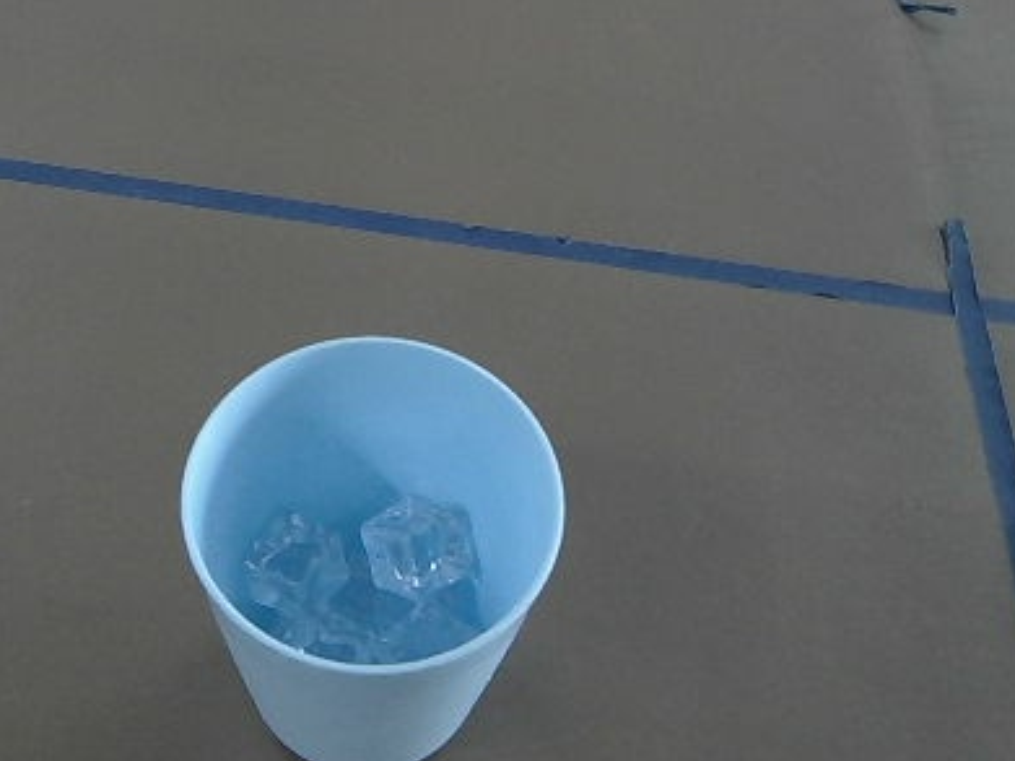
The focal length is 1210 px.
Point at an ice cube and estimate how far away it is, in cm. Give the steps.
Location: (421, 546)
Edges: (370, 557), (470, 532)
Size in the image = √((470 - 370)² + (557 - 532)²) = 103 px
True size ≈ 2.5 cm
Depth = focal length · true size / size in the image = 1210 · 2.5 / 103 = 29.4 cm
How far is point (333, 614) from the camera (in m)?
0.290
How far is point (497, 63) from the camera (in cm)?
47.3
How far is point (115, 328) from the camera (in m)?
0.375
